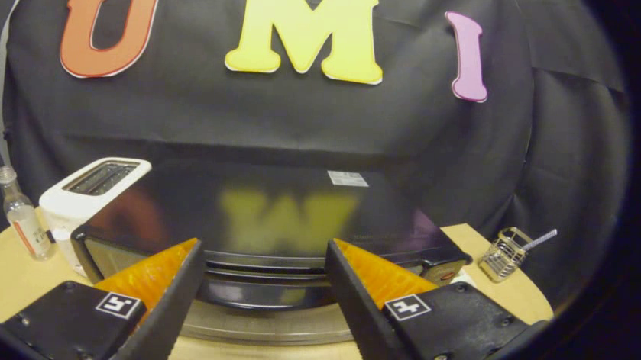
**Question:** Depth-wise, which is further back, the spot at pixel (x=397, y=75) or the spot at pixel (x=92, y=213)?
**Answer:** the spot at pixel (x=397, y=75)

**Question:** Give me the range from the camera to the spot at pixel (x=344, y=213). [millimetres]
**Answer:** approximately 240 millimeters

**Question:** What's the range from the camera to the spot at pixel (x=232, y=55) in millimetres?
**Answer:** approximately 413 millimeters

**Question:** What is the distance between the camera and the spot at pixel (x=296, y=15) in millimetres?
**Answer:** approximately 417 millimeters

